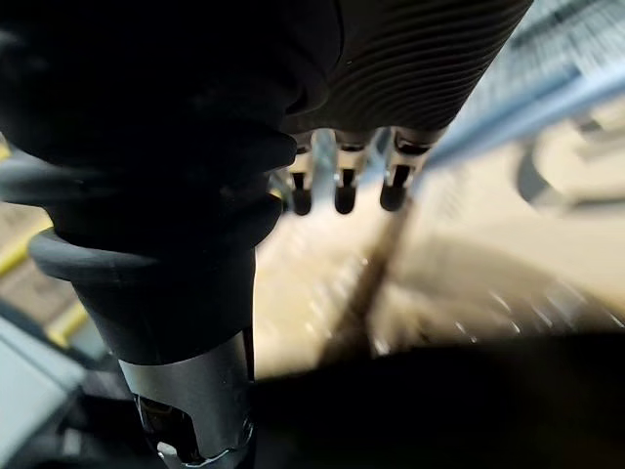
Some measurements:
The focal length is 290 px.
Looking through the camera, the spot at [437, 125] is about 9 centimetres away.
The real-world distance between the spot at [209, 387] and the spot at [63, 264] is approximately 5 centimetres.
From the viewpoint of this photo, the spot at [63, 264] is 5 centimetres away.
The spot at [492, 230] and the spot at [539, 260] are 4 centimetres apart.
